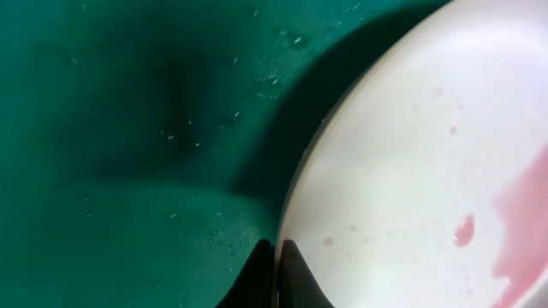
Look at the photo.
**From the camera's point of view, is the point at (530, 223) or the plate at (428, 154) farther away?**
I'd go with the point at (530, 223).

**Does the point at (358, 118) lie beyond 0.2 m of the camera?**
nope

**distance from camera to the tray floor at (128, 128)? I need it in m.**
It's 0.098 m away.

